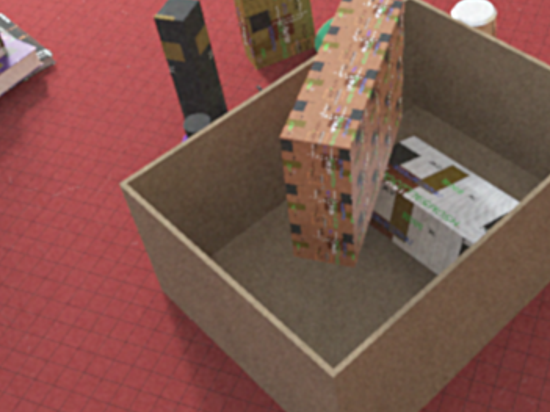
Which one is more distant from the lens: the spot at (412, 127) or the box at (343, 129)? Answer in a sentence.

The spot at (412, 127) is the farther one.

Checking: how far is the spot at (262, 237) from the box at (343, 129)? Answer in a sentence.

I'd say 11.5 inches.

Along the viewing direction, how far away is the spot at (188, 61)? Answer in a sentence.

It's 40.4 inches away.

Depth estimate for the spot at (246, 295), please. Answer in a sentence.

It's about 28.8 inches away.

the depth at the spot at (262, 237)? Tell me briefly.

Roughly 39.0 inches from the viewpoint.

I want to know how far the spot at (445, 80) is from the spot at (481, 18). Tell me briefly.

Roughly 3.4 inches.

Can you tell how far the spot at (481, 18) is from the camera? Answer in a sentence.

Its depth is about 39.0 inches.

